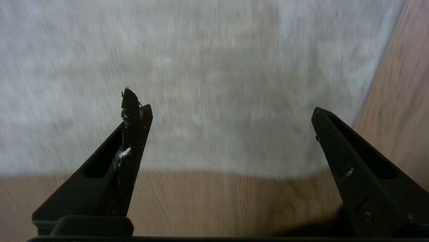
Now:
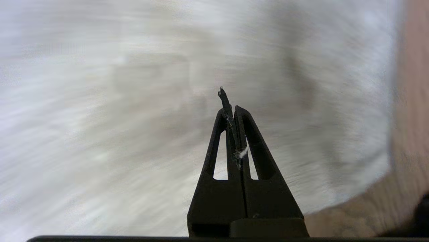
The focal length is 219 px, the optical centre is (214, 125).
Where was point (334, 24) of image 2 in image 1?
[347, 34]
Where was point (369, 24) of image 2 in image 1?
[365, 44]
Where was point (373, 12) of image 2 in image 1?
[370, 38]
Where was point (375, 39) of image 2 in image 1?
[364, 57]
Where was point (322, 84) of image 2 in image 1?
[324, 72]
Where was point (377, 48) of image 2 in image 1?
[363, 63]
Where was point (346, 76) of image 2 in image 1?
[339, 73]
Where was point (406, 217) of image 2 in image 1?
[332, 213]
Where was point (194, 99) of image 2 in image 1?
[243, 43]
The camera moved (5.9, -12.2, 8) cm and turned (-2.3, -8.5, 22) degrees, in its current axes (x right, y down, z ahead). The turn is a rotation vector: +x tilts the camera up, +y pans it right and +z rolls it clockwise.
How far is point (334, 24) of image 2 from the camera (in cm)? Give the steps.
Same point in image 1: (347, 34)
Lens distortion: small
Corrected for the turn = (347, 34) rotated by (2.3, 8.5, -22) degrees = (346, -41)
Shift in y = -41 - 24 = -65 px
Pixels from centre = -41 - 125 = -166 px
Depth = (focal length · move down - pixels from centre · move ahead) / shift = (219 · (-12.2) - (-166) · 8) / (-65) = (-2671.8 - (-1328)) / (-65) = -1343.8 / (-65) = 20.7 cm
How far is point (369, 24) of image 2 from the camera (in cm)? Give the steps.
Same point in image 1: (365, 44)
Lens distortion: small
Corrected for the turn = (365, 44) rotated by (2.3, 8.5, -22) degrees = (371, -41)
Shift in y = -41 - 24 = -65 px
Pixels from centre = -41 - 125 = -166 px
Depth = (focal length · move down - pixels from centre · move ahead) / shift = (219 · (-12.2) - (-166) · 8) / (-65) = (-2671.8 - (-1328)) / (-65) = -1343.8 / (-65) = 20.7 cm
